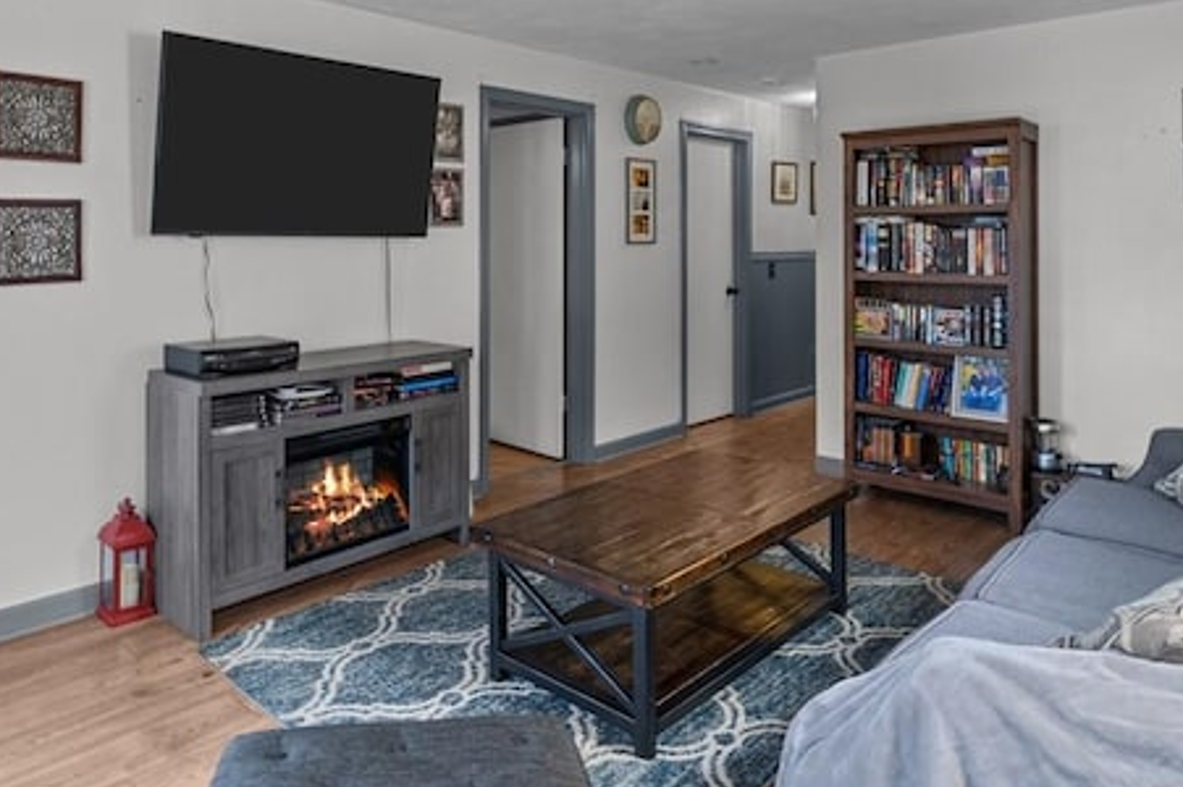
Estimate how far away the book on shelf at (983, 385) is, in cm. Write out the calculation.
Edges: (979, 356), (979, 420)
Actual size ≈ 30.1 cm
Size in the image = 420 - 356 = 64 px
Focal length ≈ 880 px
Depth = focal length × actual size / size in the image = 880 × 30.1 / 64 = 413.9 cm
